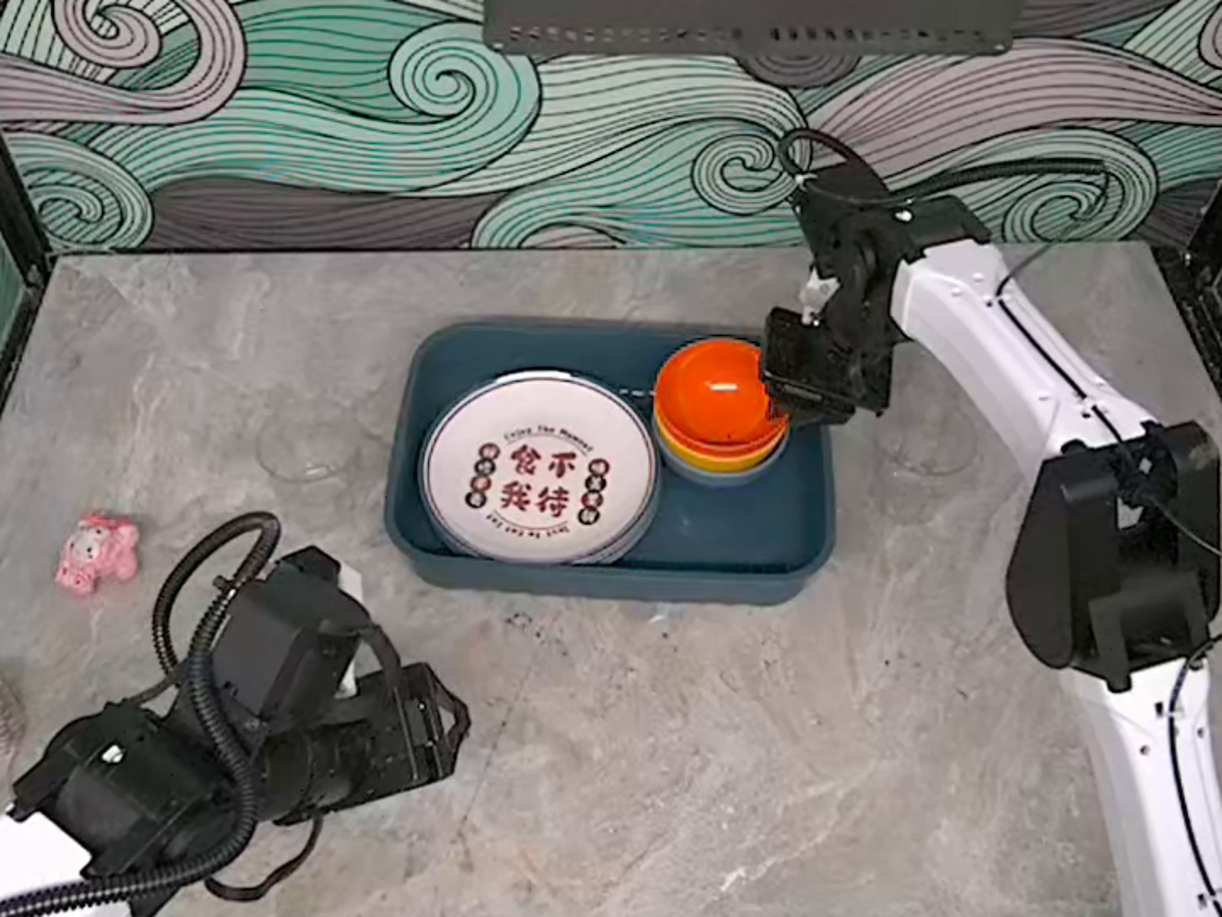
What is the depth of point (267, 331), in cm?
119.7
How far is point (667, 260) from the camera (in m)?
1.257
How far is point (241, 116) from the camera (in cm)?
117.3
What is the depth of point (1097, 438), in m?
0.644
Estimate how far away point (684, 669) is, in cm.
95.7
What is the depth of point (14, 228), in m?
1.225
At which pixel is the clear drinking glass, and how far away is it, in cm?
(313, 454), 105.3 cm
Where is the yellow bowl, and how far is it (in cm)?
(703, 467), 103.0 cm
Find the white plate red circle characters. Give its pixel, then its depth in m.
(545, 467), 1.044 m
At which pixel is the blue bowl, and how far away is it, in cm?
(686, 471), 103.0 cm
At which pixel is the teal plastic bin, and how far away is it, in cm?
(525, 454), 105.7 cm
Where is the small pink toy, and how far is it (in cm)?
(102, 545), 98.5 cm
